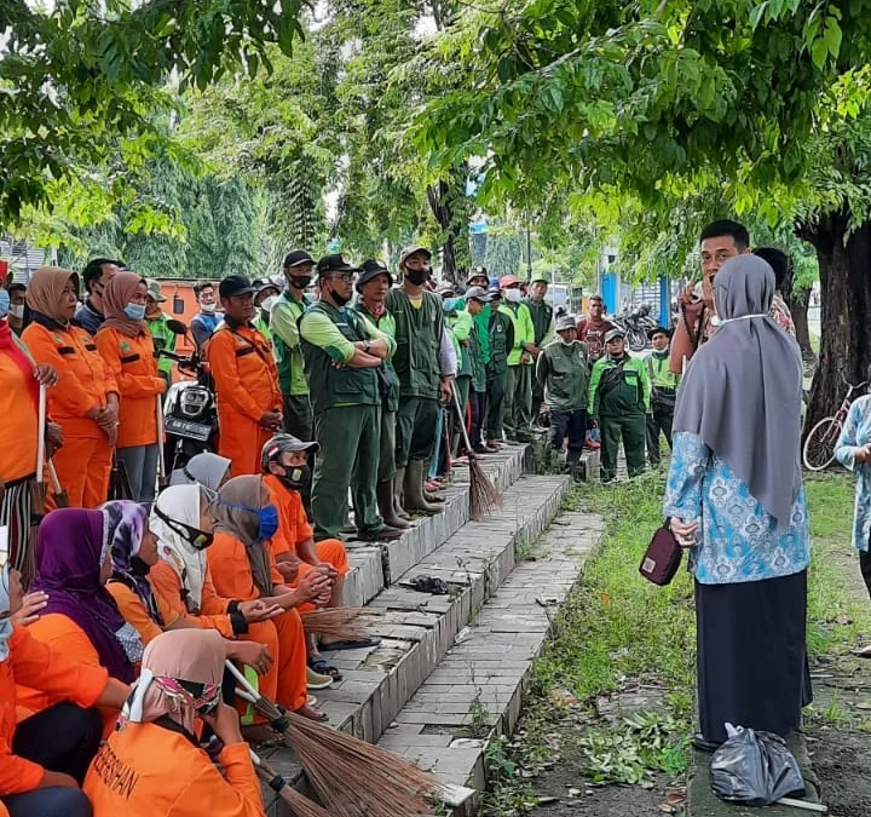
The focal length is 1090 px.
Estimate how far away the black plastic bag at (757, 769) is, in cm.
393.9
